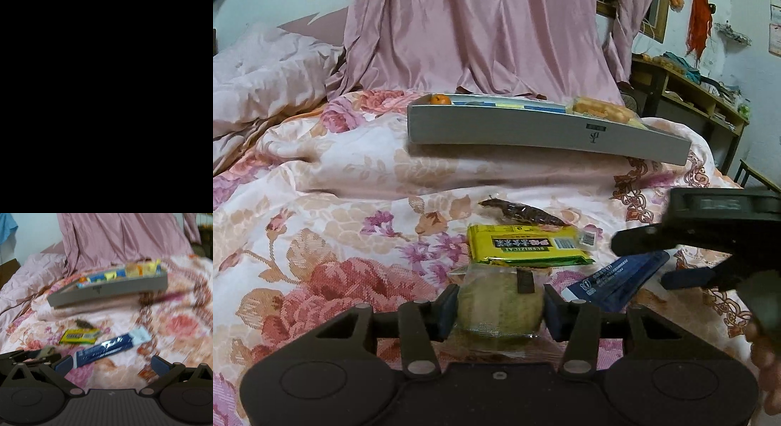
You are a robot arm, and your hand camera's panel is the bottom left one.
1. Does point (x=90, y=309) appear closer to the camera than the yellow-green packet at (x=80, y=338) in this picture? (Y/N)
N.
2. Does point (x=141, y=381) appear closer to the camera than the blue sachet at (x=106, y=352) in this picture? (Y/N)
Y.
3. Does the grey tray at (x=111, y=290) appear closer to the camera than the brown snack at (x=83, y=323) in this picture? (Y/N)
Y.
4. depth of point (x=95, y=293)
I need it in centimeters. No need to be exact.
Looks like 30 cm.
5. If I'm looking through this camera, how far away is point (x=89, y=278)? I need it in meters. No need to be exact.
Its depth is about 0.54 m.
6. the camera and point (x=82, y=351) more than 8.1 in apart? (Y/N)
Y.
